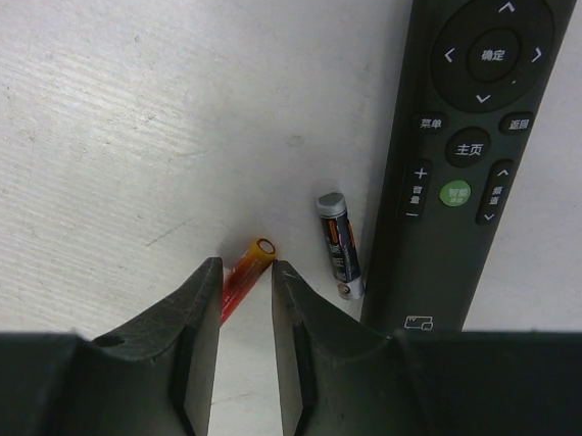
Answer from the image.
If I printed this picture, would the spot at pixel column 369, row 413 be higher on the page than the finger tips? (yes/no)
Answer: No.
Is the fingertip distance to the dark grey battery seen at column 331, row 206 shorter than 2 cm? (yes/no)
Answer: No.
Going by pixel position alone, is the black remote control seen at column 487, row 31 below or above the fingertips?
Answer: Above.
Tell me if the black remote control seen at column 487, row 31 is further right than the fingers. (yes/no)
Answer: Yes.
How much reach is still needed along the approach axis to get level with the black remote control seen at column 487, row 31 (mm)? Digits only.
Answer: 16
